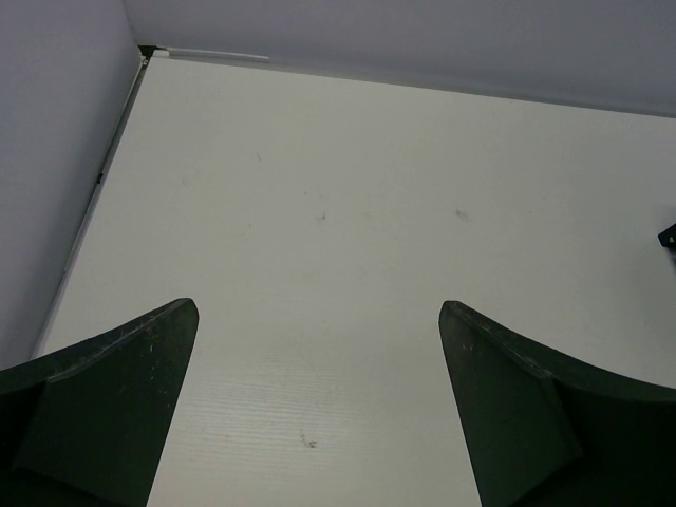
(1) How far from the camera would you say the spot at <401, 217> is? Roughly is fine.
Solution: Its depth is about 0.55 m.
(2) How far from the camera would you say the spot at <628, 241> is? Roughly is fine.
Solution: Its depth is about 0.57 m.
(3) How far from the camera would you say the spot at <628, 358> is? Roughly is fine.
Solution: Its depth is about 0.49 m.
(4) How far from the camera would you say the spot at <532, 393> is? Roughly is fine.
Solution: Its depth is about 0.08 m.
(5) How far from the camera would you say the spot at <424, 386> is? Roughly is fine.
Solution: Its depth is about 0.44 m.
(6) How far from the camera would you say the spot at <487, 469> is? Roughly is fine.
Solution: Its depth is about 0.10 m.
